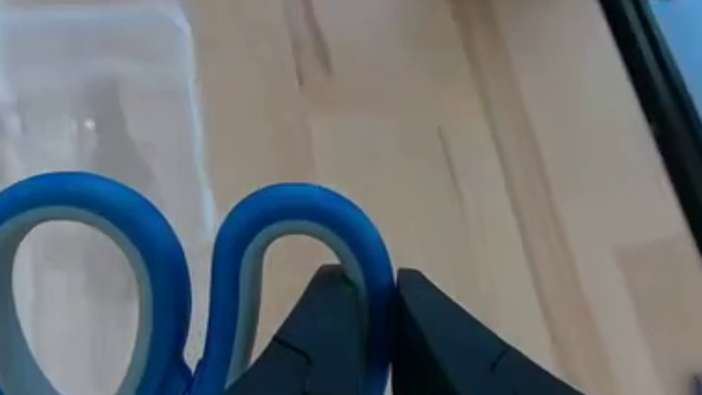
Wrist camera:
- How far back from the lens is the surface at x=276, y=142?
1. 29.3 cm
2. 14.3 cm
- 1
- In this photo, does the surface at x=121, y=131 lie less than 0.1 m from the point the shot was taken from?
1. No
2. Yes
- 1
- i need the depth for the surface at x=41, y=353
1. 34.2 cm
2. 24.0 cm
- 2
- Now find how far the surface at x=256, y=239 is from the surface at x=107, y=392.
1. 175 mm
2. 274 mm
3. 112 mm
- 1
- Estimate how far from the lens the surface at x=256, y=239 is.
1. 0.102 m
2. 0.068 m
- 1
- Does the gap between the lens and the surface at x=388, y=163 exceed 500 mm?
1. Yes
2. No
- 2
